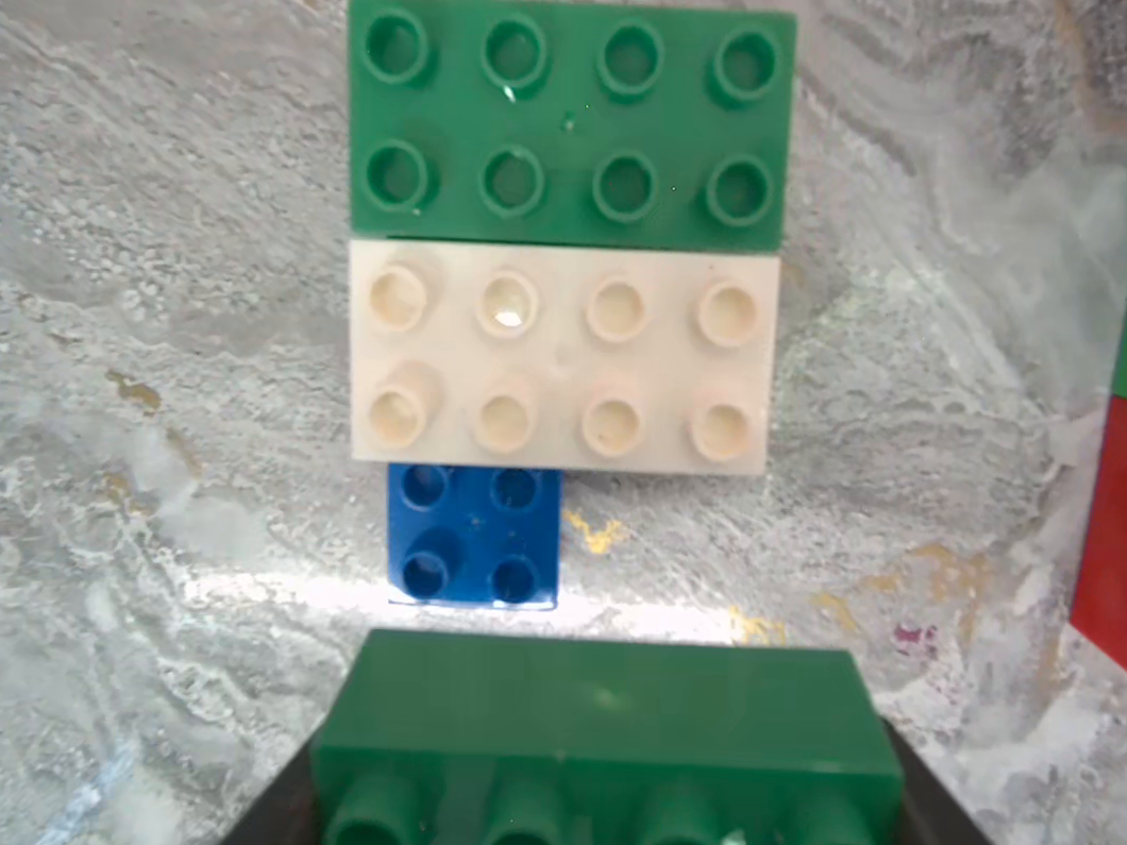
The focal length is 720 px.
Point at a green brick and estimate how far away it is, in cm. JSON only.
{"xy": [553, 123], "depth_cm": 10.3}
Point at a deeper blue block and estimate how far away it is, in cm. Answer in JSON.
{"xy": [475, 522], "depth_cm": 13.0}
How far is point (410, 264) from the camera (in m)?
0.105
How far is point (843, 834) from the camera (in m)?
0.066
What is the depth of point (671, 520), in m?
0.152
